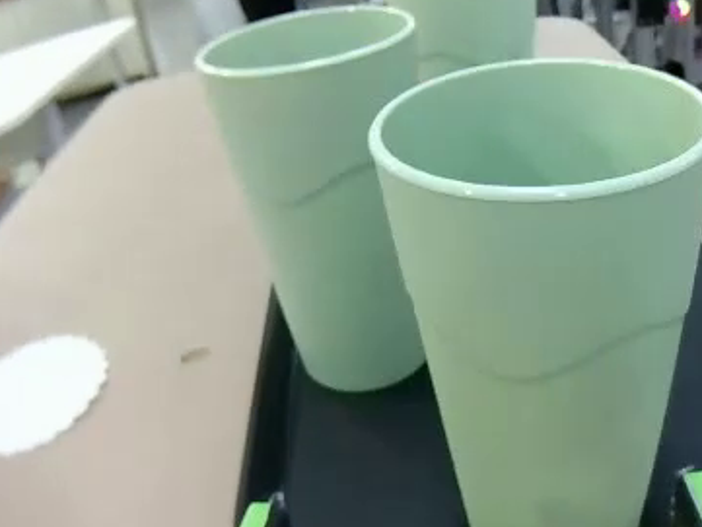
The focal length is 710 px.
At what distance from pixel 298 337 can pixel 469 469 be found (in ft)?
0.437

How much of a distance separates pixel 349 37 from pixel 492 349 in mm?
185

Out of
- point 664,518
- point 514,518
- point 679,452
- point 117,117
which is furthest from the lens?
point 117,117

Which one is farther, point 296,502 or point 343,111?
point 296,502

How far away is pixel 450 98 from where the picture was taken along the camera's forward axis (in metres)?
0.197

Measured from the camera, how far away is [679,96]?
168mm

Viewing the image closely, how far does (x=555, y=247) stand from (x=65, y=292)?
401 millimetres

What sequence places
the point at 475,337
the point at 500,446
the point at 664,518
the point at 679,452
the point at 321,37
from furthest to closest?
1. the point at 321,37
2. the point at 679,452
3. the point at 664,518
4. the point at 500,446
5. the point at 475,337

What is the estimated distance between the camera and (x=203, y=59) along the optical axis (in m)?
0.269

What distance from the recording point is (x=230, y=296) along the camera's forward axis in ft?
1.382

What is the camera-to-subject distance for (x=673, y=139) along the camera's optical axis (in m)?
0.175

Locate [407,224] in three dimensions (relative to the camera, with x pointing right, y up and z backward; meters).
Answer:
(0.013, 0.009, -0.160)

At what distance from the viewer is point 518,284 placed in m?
0.148

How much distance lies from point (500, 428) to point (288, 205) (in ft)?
0.409

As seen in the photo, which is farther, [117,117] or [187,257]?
[117,117]

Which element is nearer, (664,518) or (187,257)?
(664,518)

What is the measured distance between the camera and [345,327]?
304 millimetres

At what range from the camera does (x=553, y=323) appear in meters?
0.152

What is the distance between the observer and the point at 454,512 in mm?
261

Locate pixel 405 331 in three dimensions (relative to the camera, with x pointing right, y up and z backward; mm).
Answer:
(24, -31, -318)

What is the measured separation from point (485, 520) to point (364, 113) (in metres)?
0.146

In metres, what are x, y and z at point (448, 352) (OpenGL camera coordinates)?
(0.024, -0.023, -0.177)

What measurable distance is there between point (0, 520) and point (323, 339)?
182 millimetres
